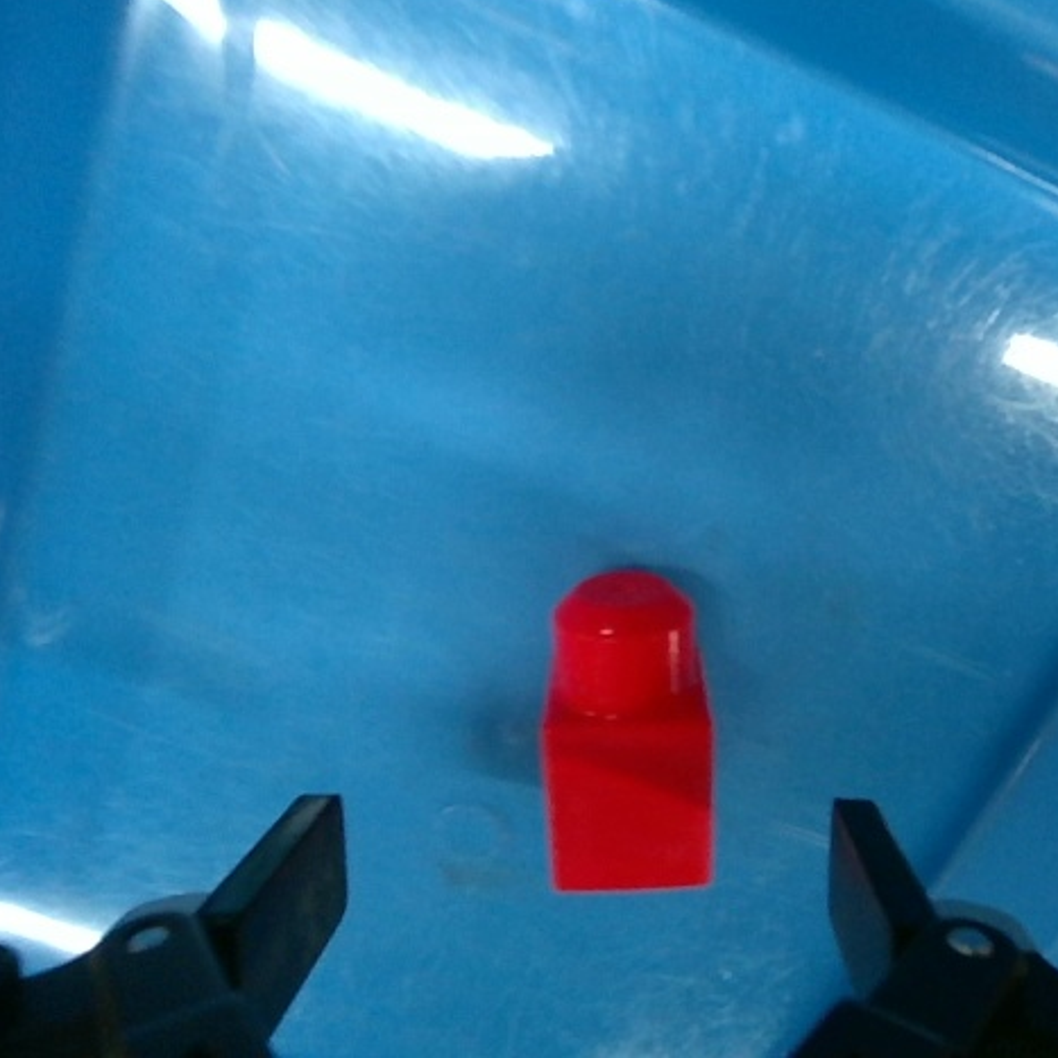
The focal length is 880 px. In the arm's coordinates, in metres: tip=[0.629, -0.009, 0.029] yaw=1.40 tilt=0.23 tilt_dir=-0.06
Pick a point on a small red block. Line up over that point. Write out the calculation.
Small red block: at (628, 741)
Where the gripper would land: (586, 856)
Error right in the picture ≈ 0.008 m
Error up in the picture ≈ 0.028 m
Picture right, in the arm's axes = (cos(yaw), sin(yaw)) = (cos(1.40), sin(1.40)) = (0.170, 0.985)
Picture up, in the arm's axes = (-sin(yaw), cos(yaw)) = (-0.985, 0.170)
Move = error right × picture right + error up × picture up = 0.008 × (0.170, 0.985) + 0.028 × (-0.985, 0.170) = (-0.026, 0.013) m
Target = tip + move = (0.629, -0.009) + (-0.026, 0.013) = (0.603, 0.004) m
Distance to move = √((-0.026)² + 0.013²) = 0.029 m
Lined up to begin with (within 0.02 m)? 0.029 ≥ 0.02, so no
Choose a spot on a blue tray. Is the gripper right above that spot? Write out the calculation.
Blue tray: at (318, 379)
Where the gripper would land: (586, 856)
Error right in the picture ≈ -0.048 m
Error up in the picture ≈ 0.086 m
Picture right, in the arm's axes = (cos(yaw), sin(yaw)) = (cos(1.40), sin(1.40)) = (0.170, 0.985)
Picture up, in the arm's axes = (-sin(yaw), cos(yaw)) = (-0.985, 0.170)
Move = error right × picture right + error up × picture up = -0.048 × (0.170, 0.985) + 0.086 × (-0.985, 0.170) = (-0.093, -0.033) m
Target = tip + move = (0.629, -0.009) + (-0.093, -0.033) = (0.536, -0.042) m
Distance to move = √((-0.093)² + (-0.033)²) = 0.099 m
Lined up (within 0.02 m)? 0.099 ≥ 0.02, so no
